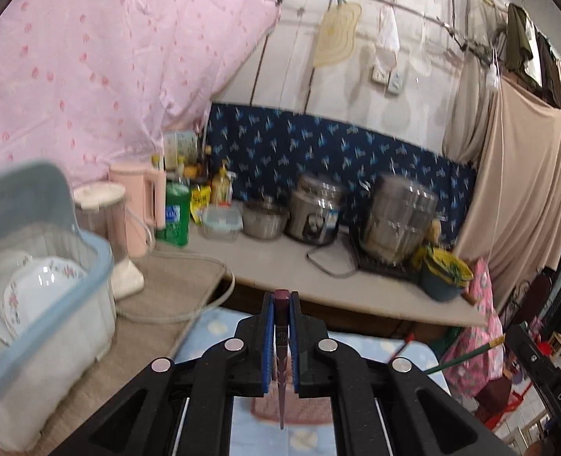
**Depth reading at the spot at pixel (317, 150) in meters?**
1.085

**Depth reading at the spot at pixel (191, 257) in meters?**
0.656

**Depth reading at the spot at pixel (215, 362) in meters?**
0.067

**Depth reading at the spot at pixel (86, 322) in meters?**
0.224

